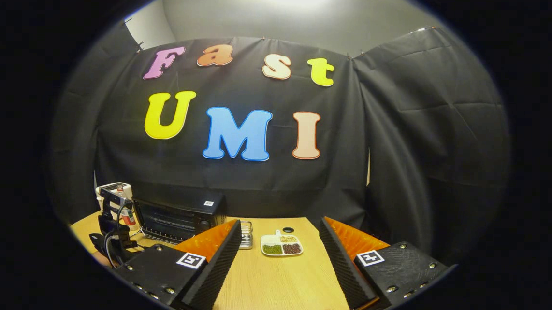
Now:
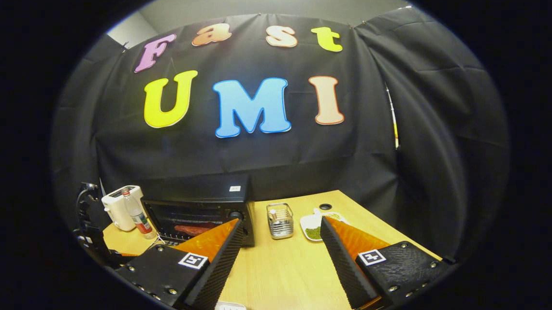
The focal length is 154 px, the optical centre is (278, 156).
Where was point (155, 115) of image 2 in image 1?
[154, 126]
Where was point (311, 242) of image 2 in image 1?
[266, 256]
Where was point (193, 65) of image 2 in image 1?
[194, 85]
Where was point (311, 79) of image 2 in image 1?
[295, 114]
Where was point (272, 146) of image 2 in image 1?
[250, 172]
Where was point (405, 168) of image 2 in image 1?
[372, 204]
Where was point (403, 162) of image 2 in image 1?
[371, 199]
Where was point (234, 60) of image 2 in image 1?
[229, 86]
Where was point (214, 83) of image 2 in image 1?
[209, 107]
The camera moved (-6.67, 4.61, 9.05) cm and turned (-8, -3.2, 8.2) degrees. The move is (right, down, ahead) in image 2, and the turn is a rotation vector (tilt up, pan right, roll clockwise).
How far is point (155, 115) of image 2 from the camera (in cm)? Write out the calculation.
In image 1: (154, 126)
Lens distortion: too large to triangulate
Estimated depth ~ 54.9 cm
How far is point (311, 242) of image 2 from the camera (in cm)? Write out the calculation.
In image 1: (266, 256)
Lens distortion: too large to triangulate
Estimated depth ~ 37.6 cm
